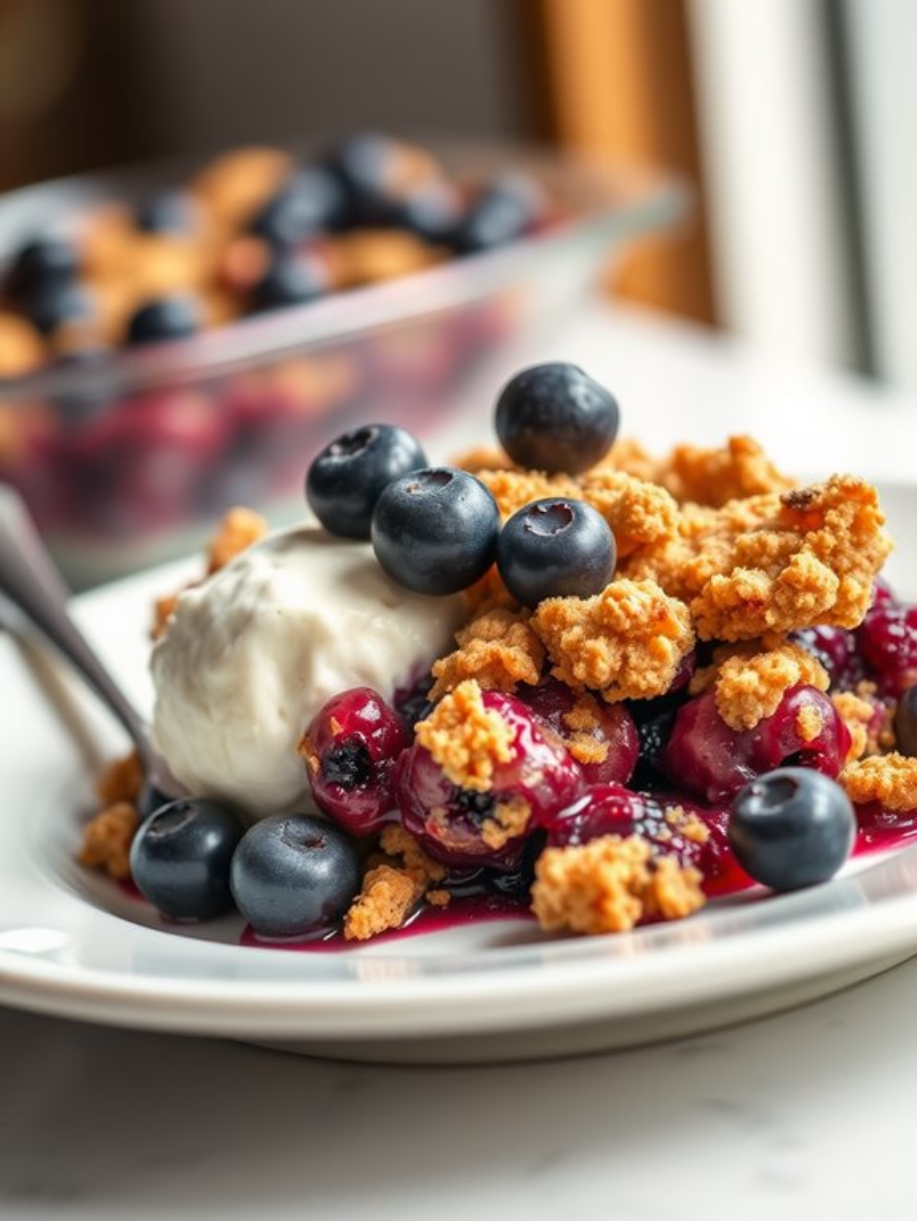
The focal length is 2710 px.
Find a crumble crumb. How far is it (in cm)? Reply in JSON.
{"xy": [798, 565], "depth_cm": 32.9}
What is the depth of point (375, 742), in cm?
33.4
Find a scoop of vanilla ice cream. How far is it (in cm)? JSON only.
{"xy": [283, 660], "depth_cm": 34.7}
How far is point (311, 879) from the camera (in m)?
0.33
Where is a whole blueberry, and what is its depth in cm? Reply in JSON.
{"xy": [294, 875], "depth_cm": 32.9}
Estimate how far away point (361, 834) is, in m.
0.34
